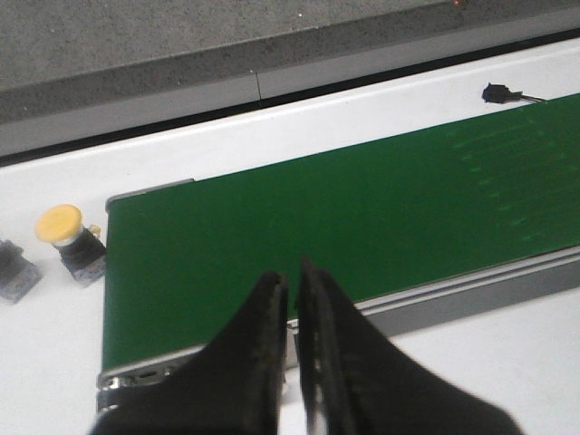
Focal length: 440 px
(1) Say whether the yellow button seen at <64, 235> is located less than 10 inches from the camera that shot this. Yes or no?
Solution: no
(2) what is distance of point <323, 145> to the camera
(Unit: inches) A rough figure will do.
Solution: 20 inches or so.
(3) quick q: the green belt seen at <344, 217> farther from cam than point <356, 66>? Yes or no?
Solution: no
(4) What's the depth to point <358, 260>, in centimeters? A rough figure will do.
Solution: It's roughly 33 centimeters from the lens.
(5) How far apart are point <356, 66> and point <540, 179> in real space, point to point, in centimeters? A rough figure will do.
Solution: It comes to 27 centimeters.
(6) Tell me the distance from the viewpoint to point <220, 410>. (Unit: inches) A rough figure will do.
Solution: The depth is 2 inches.
